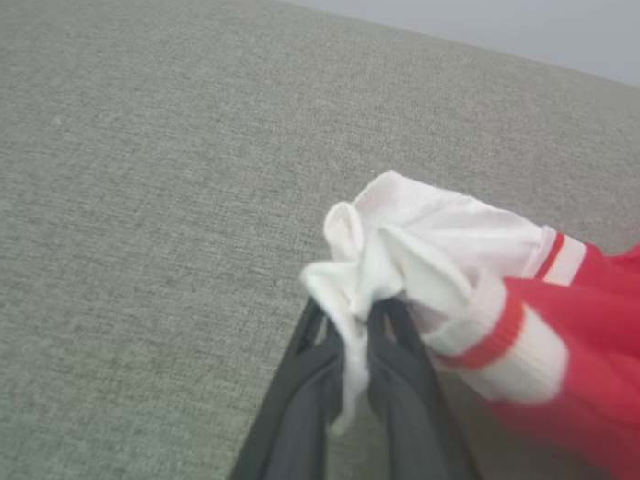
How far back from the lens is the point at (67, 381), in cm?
13.4 cm

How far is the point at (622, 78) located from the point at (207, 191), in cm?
56.0 cm

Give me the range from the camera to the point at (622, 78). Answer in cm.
51.6 cm

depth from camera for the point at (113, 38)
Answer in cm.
28.3 cm

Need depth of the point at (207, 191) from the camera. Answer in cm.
18.9 cm

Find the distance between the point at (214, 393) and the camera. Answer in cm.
13.4 cm

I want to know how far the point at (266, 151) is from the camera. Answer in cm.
21.0 cm

